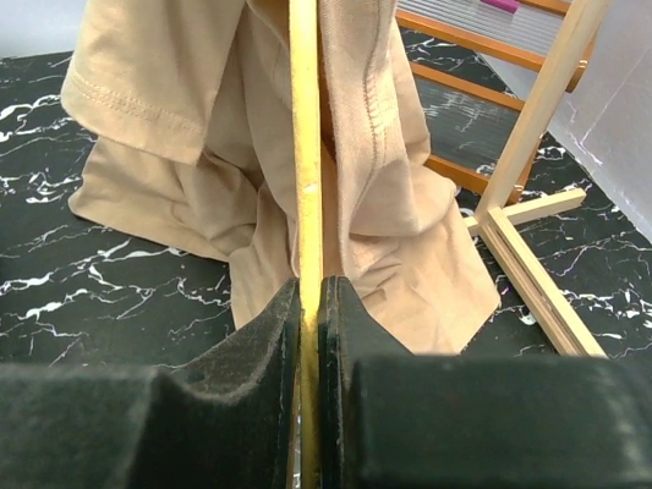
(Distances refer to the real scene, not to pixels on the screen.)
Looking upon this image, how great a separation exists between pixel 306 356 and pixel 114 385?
86 mm

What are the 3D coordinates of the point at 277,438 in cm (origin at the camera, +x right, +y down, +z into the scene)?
(-0.9, 3.5, 8.9)

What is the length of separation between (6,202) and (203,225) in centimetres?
22.7

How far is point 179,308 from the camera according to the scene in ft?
1.468

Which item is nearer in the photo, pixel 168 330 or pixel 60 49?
pixel 168 330

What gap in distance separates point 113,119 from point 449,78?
1.710 ft

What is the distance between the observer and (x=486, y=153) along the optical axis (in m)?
0.597

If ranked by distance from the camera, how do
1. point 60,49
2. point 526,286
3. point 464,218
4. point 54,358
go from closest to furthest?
1. point 54,358
2. point 526,286
3. point 464,218
4. point 60,49

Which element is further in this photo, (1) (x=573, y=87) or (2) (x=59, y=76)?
(2) (x=59, y=76)

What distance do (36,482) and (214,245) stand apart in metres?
0.451

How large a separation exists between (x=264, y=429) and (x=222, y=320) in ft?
1.245

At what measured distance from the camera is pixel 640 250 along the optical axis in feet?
1.709

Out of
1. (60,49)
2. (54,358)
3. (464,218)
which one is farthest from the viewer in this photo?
(60,49)

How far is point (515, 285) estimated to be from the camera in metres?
0.476

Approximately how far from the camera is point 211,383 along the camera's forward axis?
0.073 metres

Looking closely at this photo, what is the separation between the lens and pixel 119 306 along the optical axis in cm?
44.6

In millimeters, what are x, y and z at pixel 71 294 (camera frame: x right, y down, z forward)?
(-234, 45, 450)

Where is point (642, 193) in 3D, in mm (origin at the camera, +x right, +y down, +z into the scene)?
(368, -59, 541)

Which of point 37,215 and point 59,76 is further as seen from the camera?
point 59,76

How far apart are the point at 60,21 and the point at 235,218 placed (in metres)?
0.478

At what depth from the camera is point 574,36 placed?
0.328m

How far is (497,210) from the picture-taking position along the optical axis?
1.580 feet

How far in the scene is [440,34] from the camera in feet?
1.526
